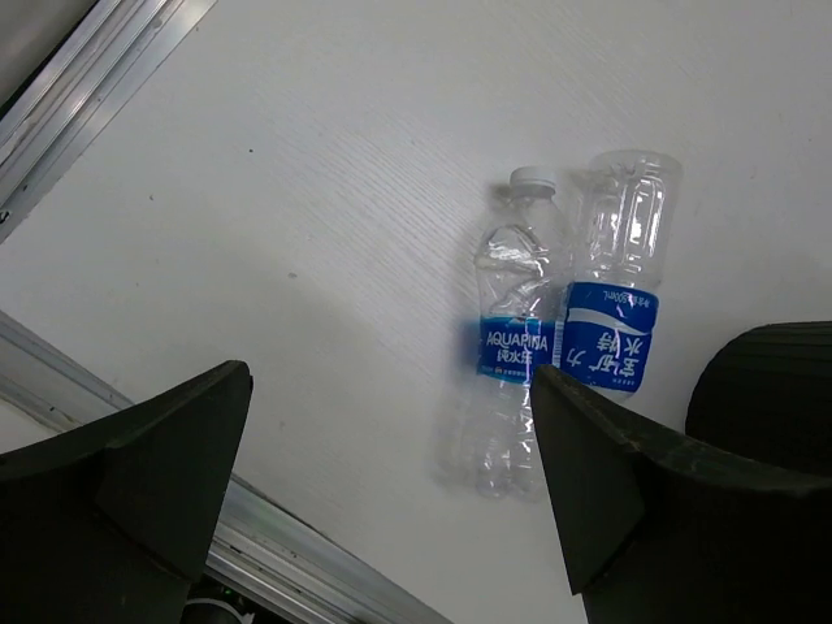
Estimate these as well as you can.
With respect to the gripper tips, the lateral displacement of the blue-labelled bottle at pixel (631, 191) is 170 millimetres to the right.
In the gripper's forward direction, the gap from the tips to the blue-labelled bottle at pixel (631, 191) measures 230 millimetres.
